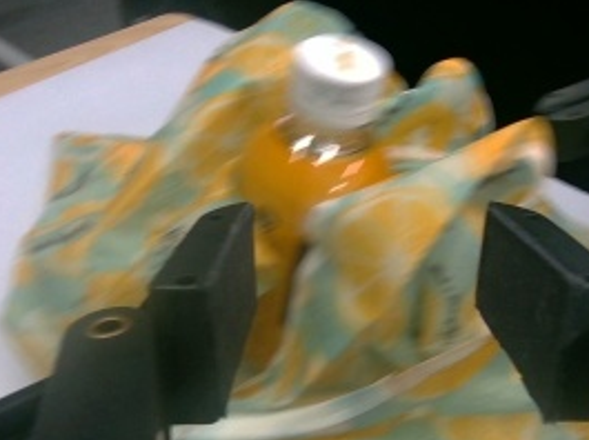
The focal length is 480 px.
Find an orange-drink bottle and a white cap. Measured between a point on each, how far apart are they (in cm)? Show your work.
Orange-drink bottle: at (312, 158), depth ≈ 16.2 cm
White cap: at (343, 63), depth ≈ 15.0 cm
Gap across the image ≈ 2.9 cm
Depth gap = 16.2 - 15.0 = 1.2 cm
Distance = √(gap across the image² + depth gap²) = √(2.9² + 1.2²) = 3.1 cm
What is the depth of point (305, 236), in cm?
16.6
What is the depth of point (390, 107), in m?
0.23
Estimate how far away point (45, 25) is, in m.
1.61
